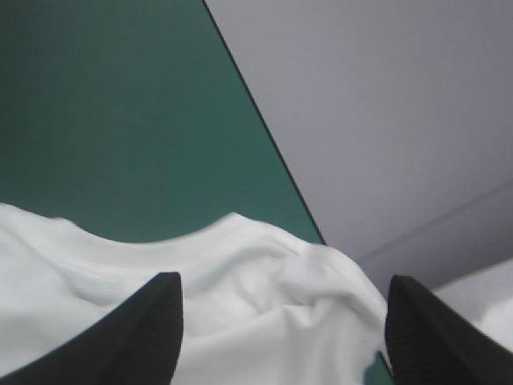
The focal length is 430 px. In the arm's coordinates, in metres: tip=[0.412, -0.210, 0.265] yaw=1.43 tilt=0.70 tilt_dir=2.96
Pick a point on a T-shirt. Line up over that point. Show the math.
T-shirt: at (264, 352)
Where the gripper would land: (269, 327)
Error right in the picture ≈ -0.003 m
Error up in the picture ≈ -0.017 m
Picture right, in the arm's axes = (cos(yaw), sin(yaw)) = (cos(1.43), sin(1.43)) = (0.140, 0.990)
Picture up, in the arm's axes = (-sin(yaw), cos(yaw)) = (-0.990, 0.140)
Move = error right × picture right + error up × picture up = -0.003 × (0.140, 0.990) + (-0.017) × (-0.990, 0.140) = (0.016, -0.005) m
Goal = tip + move = (0.412, -0.210) + (0.016, -0.005) = (0.428, -0.215) m
Distance to move = √(0.016² + (-0.005)²) = 0.017 m
Lined up to begin with (within 0.02 m)? 0.017 < 0.02, so yes
